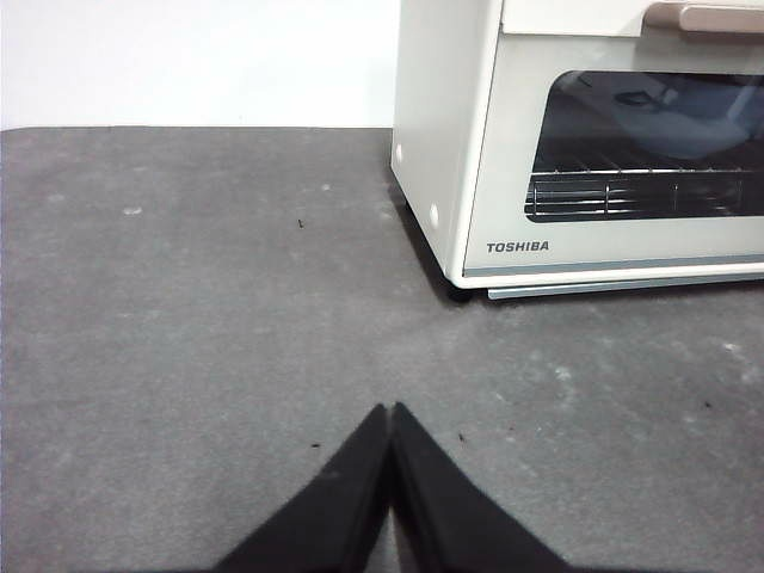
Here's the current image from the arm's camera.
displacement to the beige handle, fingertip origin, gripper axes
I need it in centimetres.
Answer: right 14.9; up 9.7; forward 17.6
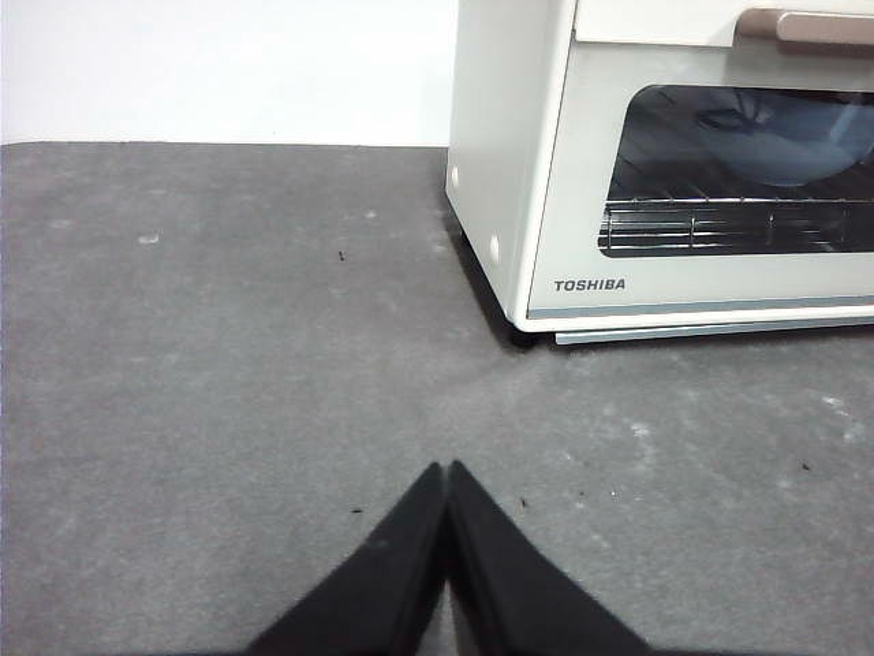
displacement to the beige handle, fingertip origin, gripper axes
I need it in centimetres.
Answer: right 14.9; up 9.7; forward 17.6
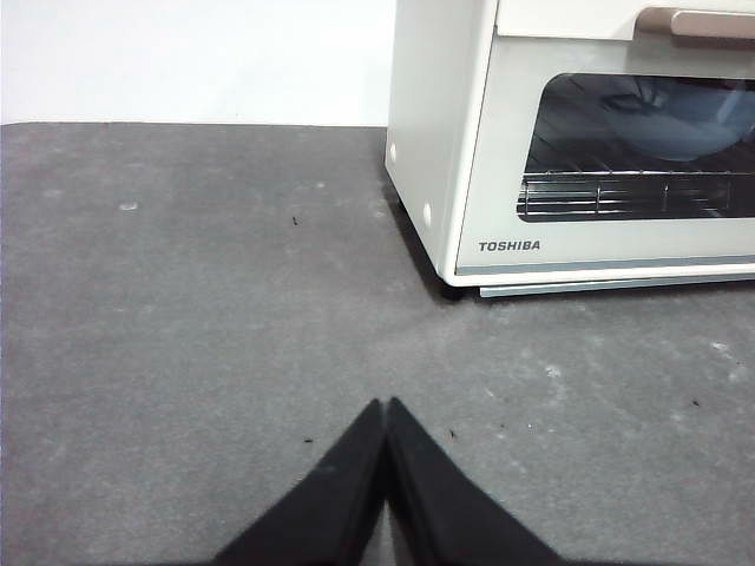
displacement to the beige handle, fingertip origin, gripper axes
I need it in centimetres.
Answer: right 13.5; up 9.8; forward 17.5
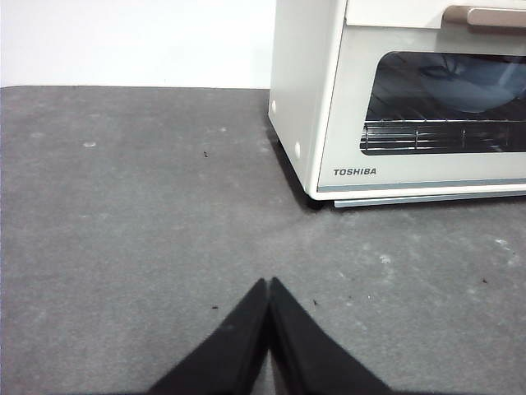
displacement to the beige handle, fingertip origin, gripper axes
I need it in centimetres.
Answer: right 13.0; up 10.0; forward 18.5
